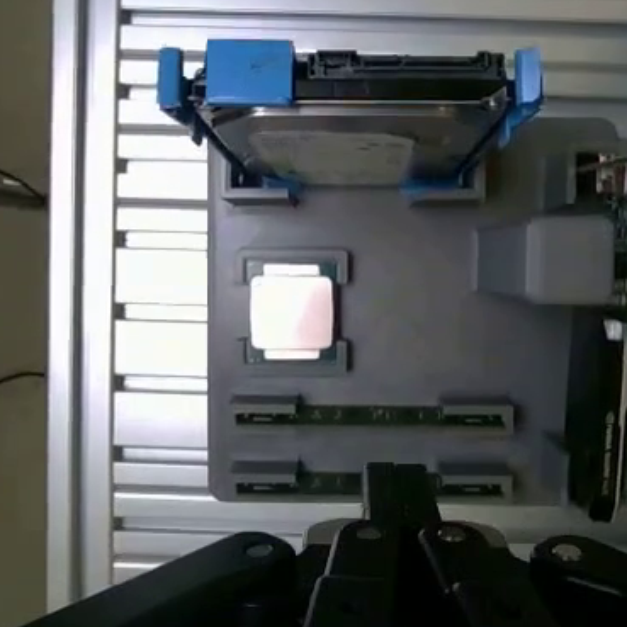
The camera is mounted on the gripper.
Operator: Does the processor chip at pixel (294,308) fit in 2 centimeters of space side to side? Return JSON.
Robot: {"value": false}
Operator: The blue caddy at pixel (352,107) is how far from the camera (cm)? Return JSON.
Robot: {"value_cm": 20.9}
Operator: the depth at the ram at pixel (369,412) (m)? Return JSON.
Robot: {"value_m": 0.356}
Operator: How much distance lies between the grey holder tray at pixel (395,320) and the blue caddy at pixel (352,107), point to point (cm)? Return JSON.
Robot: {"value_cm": 16.6}
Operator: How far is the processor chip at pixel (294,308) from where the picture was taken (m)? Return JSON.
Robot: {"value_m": 0.344}
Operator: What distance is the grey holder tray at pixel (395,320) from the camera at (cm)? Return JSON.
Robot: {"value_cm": 35.7}
